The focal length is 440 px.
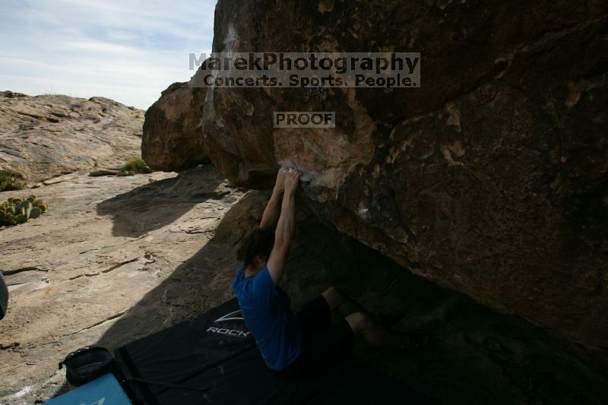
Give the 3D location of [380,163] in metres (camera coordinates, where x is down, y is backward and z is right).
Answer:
(-0.19, -2.10, 0.37)

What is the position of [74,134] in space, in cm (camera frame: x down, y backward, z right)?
(-170, -1080, -568)

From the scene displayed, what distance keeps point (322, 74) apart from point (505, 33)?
34.1 inches

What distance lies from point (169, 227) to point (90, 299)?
164 centimetres

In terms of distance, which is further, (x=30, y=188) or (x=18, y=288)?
(x=30, y=188)

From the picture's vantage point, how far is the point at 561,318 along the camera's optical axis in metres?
1.69

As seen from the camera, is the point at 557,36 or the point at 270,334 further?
the point at 270,334

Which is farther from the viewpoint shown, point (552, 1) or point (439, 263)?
point (439, 263)

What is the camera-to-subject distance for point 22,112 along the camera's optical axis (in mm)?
11312

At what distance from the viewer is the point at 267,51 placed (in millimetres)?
2352

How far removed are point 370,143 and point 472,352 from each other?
5.05 ft

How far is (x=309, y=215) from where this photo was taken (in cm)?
396

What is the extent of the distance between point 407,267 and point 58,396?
2.25 meters

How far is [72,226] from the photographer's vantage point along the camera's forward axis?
5781mm

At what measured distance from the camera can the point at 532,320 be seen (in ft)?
6.01

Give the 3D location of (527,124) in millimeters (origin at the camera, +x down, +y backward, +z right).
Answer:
(-279, -1550, 797)

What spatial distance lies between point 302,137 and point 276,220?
0.69 meters

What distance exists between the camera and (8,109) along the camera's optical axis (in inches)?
440

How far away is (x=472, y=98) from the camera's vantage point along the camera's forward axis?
1703mm

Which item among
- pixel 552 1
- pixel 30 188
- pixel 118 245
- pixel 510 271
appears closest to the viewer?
pixel 552 1

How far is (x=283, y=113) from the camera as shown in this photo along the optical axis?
2.46 meters

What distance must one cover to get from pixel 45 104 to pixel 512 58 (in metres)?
13.7

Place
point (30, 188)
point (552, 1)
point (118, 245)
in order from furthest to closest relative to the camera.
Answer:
point (30, 188), point (118, 245), point (552, 1)
